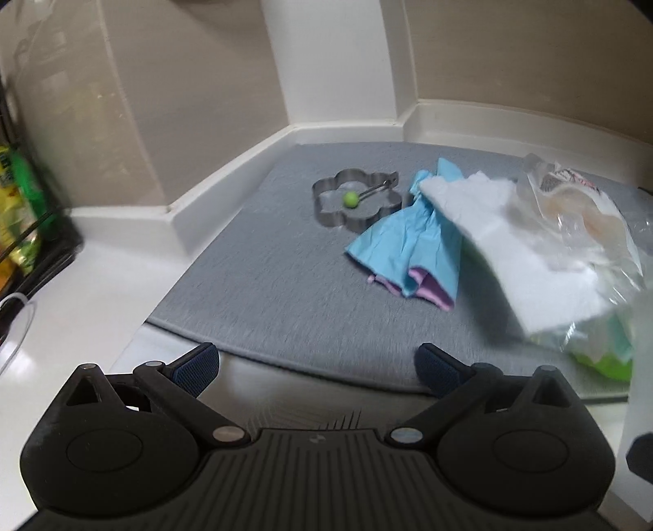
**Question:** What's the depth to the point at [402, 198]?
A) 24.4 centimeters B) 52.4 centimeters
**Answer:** A

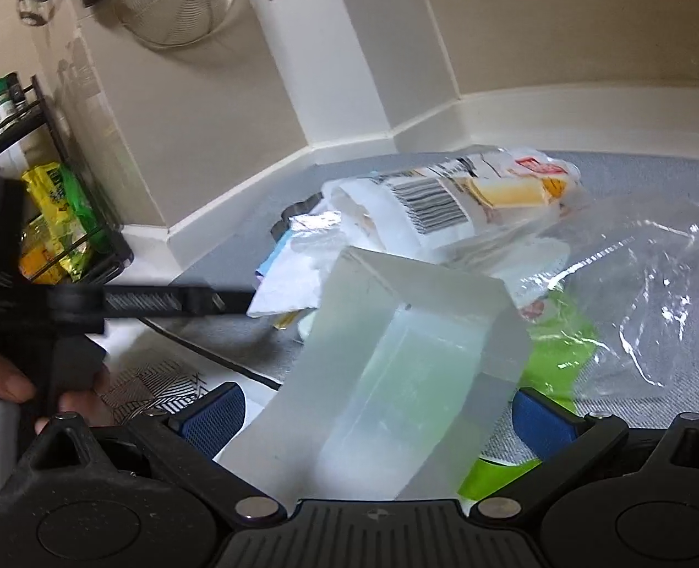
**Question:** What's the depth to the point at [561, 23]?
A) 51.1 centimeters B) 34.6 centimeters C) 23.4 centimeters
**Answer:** B

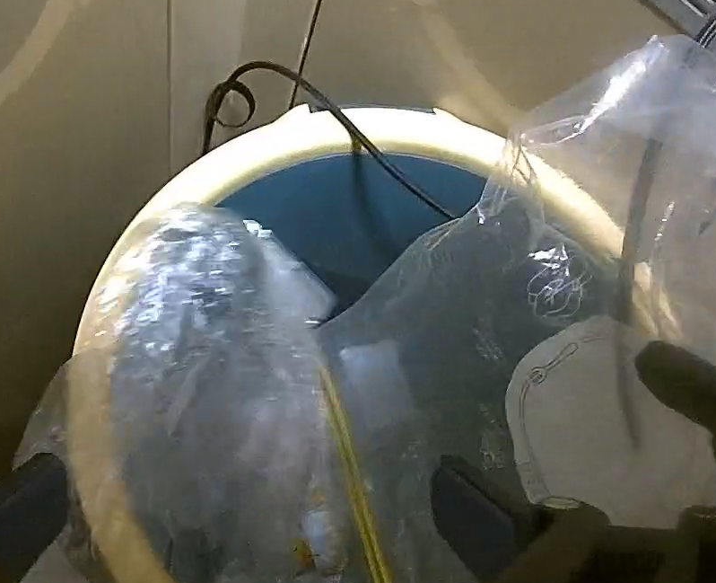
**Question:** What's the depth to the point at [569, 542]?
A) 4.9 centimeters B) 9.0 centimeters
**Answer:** B

